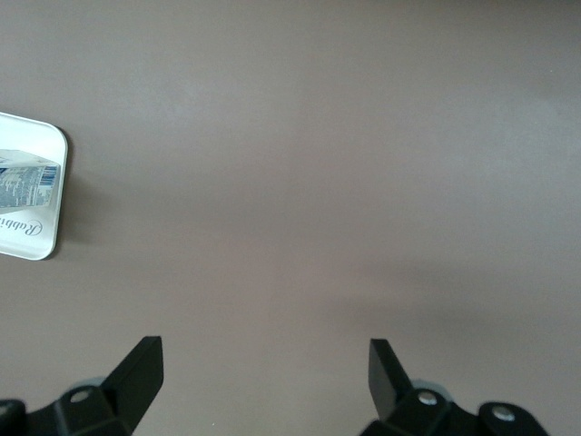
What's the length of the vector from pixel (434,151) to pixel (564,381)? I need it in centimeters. about 44.2 cm
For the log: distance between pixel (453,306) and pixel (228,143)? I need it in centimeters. about 44.1 cm
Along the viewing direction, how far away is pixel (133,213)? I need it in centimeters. about 55.7 cm
